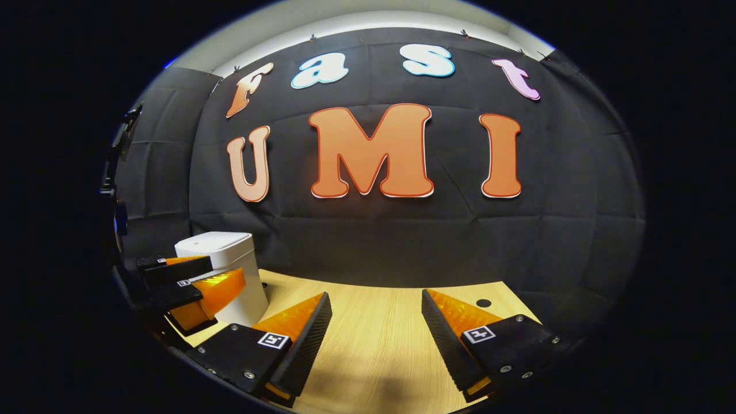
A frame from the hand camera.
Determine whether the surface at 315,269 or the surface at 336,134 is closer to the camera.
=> the surface at 336,134
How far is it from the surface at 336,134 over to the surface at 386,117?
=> 157 millimeters
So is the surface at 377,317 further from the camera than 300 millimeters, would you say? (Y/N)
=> Y
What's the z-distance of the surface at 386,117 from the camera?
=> 470 millimeters
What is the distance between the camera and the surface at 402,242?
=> 553 millimeters
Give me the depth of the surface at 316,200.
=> 552 millimeters
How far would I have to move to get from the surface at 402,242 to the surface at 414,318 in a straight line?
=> 275 millimeters
